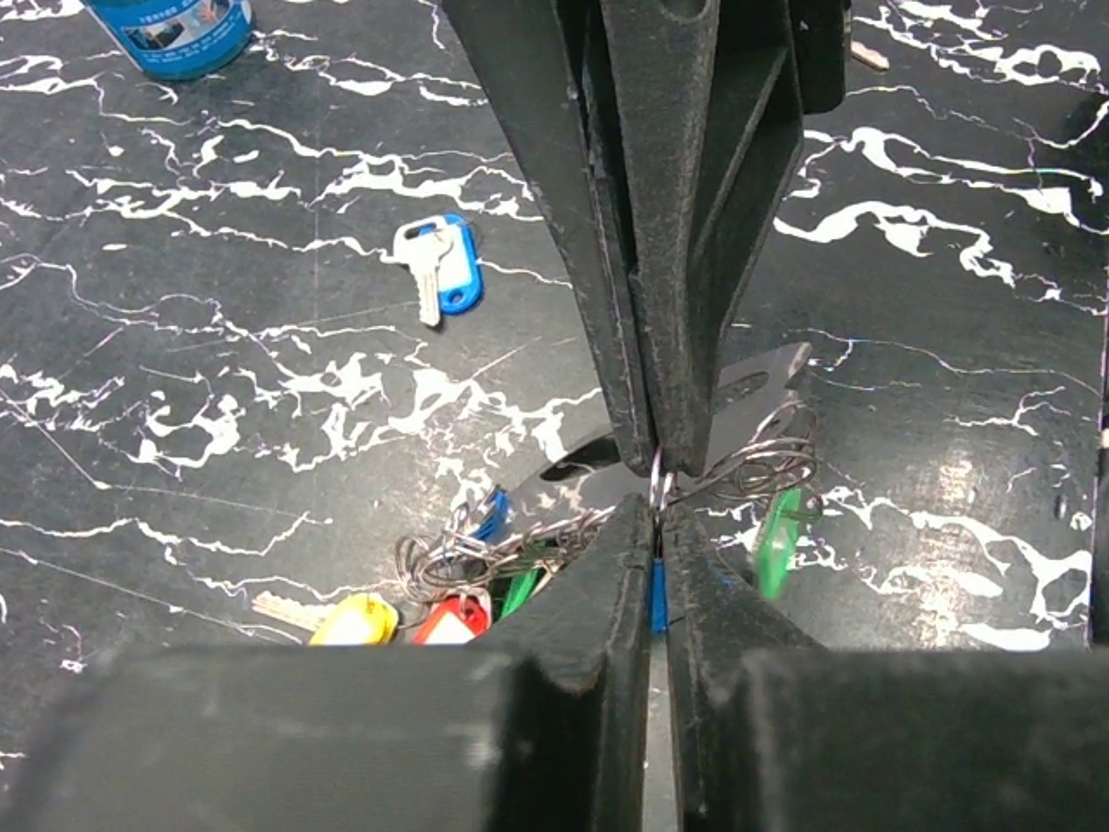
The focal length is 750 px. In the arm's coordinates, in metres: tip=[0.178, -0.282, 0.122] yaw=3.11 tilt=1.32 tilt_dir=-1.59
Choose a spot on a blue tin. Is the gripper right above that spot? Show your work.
Blue tin: pixel (200, 42)
Spot straight below the gripper: (657, 512)
Offset right in the picture: about -0.230 m
Offset up in the picture: about 0.271 m
Picture right, in the arm's axes = (cos(yaw), sin(yaw)) = (cos(3.11), sin(3.11)) = (-1.000, 0.032)
Picture up, in the arm's axes = (-sin(yaw), cos(yaw)) = (-0.032, -1.000)
Move = offset right * picture right + offset up * picture up = -0.230 * (-1.000, 0.032) + 0.271 * (-0.032, -1.000) = (0.221, -0.278) m
Target = tip + move = (0.178, -0.282) + (0.221, -0.278) = (0.399, -0.560) m
Length of the move = sqrt(0.221^2 + (-0.278)^2) = 0.355 m
Lined up (within 0.02 m)? 0.355 >= 0.02, so no
